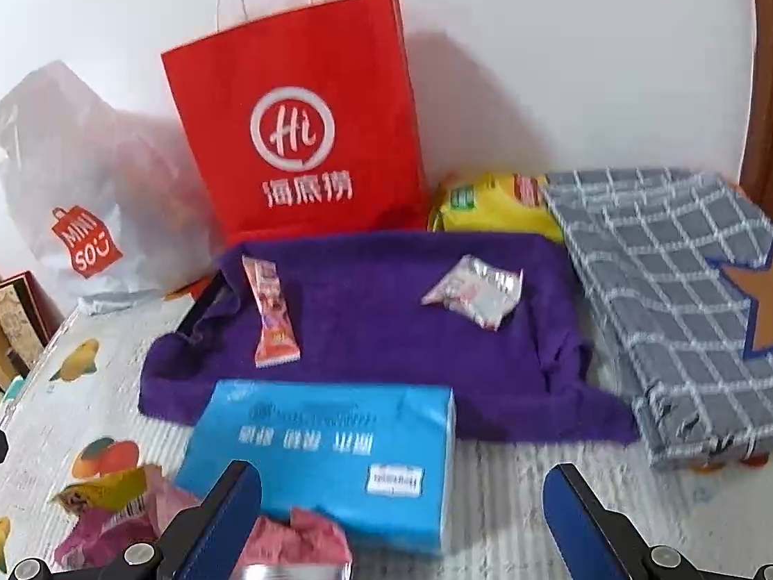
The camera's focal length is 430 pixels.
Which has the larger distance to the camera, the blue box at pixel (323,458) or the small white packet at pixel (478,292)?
small white packet

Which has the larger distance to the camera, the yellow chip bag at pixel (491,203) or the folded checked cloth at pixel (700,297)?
yellow chip bag

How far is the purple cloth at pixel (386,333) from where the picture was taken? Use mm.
357

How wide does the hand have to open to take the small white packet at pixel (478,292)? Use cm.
6.8

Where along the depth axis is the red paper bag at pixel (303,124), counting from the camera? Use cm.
34.5

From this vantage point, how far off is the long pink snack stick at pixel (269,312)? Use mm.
360

